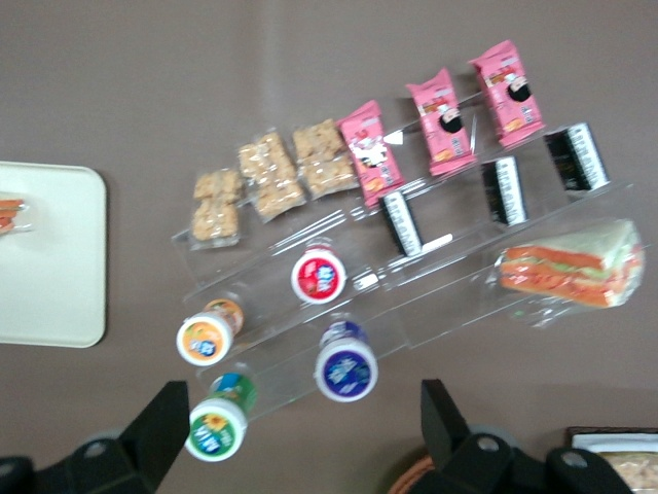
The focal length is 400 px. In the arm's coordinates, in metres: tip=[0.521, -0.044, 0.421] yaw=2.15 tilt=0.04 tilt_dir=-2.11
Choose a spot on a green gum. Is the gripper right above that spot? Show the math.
Green gum: at (216, 430)
Where the gripper would land: (330, 275)
Offset right in the picture ≈ -0.106 m
Offset up in the picture ≈ -0.134 m
Picture right, in the arm's axes = (cos(yaw), sin(yaw)) = (cos(2.15), sin(2.15)) = (-0.547, 0.837)
Picture up, in the arm's axes = (-sin(yaw), cos(yaw)) = (-0.837, -0.547)
Move = offset right × picture right + offset up × picture up = -0.106 × (-0.547, 0.837) + (-0.134) × (-0.837, -0.547) = (0.170, -0.015) m
New position = tip + move = (0.521, -0.044) + (0.170, -0.015) = (0.691, -0.059) m
Distance to move = √(0.170² + (-0.015)²) = 0.171 m
Lined up (within 0.02 m)? 0.171 ≥ 0.02, so no
